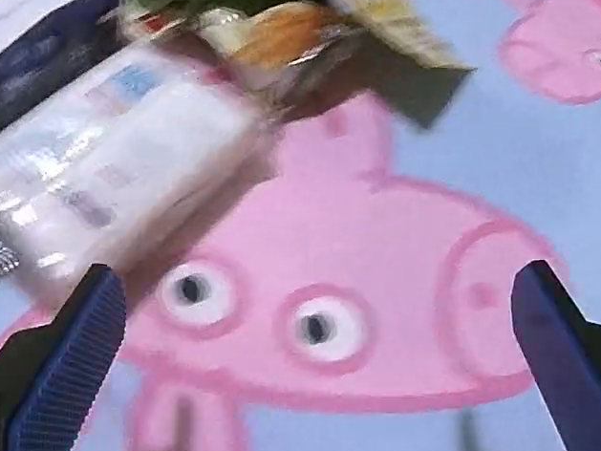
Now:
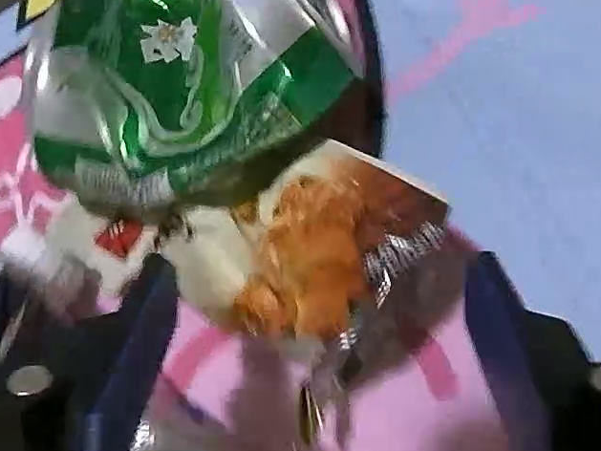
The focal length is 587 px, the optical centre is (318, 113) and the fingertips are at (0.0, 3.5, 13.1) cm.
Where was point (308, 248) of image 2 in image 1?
[282, 32]
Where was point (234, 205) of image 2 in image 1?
[240, 10]
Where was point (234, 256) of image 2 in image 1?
[235, 32]
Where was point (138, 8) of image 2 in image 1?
out of view
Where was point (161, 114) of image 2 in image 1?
out of view
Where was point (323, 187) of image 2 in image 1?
[293, 10]
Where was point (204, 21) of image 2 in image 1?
out of view
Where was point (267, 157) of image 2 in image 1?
out of view
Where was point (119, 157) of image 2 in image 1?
out of view
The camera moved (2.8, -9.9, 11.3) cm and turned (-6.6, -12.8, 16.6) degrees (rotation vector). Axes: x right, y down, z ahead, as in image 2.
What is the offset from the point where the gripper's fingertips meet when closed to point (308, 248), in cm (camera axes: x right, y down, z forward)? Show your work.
In image 1: (282, 32)
Lens distortion: small
Without the rotation = (282, 32) rotated by (6.6, 12.8, -16.6) degrees = (380, -43)
Parallax in y = -43 - 248 = -291 px
Pixels from centre = -43 - 113 = -156 px
Depth = (focal length * move down - pixels from centre * move ahead) / parallax = (587 * (-9.9) - (-156) * 11.3) / (-291) = (-5811.3 - (-1762.8)) / (-291) = -4048.5 / (-291) = 13.9 cm
Right of the camera = (x - centre x) * depth / focal length = (308 - 318) * 13.9 / 587 = -0.2 cm
Down from the camera = (y - centre y) * depth / focal length = (248 - 113) * 13.9 / 587 = 3.2 cm
Offset = (right, down, depth) - fingertips = (-0.2, 3.2, 13.9) - (0.0, 3.5, 13.1) = (-0.2, -0.3, 0.8) cm
Between the fingers? maybe
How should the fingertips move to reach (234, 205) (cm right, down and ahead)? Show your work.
In image 1: (240, 10)
Lens distortion: small
Without the rotation = (240, 10) rotated by (6.6, 12.8, -16.6) degrees = (333, -51)
Parallax in y = -51 - 205 = -256 px
Pixels from centre = -51 - 113 = -164 px
Depth = (focal length * move down - pixels from centre * move ahead) / parallax = (587 * (-9.9) - (-164) * 11.3) / (-256) = (-5811.3 - (-1853.2)) / (-256) = -3958.1 / (-256) = 15.5 cm
Right of the camera = (x - centre x) * depth / focal length = (234 - 318) * 15.5 / 587 = -2.2 cm
Down from the camera = (y - centre y) * depth / focal length = (205 - 113) * 15.5 / 587 = 2.4 cm
Offset = (right, down, depth) - fingertips = (-2.2, 2.4, 15.5) - (0.0, 3.5, 13.1) = (-2.2, -1.1, 2.4) cm
Between the fingers? no
